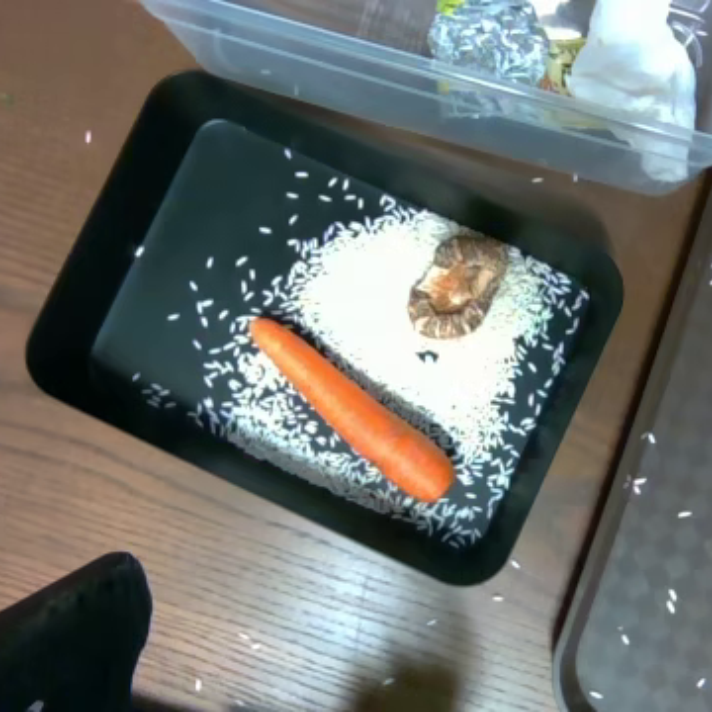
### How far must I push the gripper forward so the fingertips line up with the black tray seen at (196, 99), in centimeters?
31.9 centimeters

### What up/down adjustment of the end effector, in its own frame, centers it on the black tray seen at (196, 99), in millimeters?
Up 44 millimeters

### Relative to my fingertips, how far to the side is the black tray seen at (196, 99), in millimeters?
Left 146 millimeters

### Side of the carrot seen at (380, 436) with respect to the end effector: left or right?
Left

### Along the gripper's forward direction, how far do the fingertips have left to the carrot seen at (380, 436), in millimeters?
214 millimeters

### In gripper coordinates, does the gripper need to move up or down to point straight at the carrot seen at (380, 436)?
Down

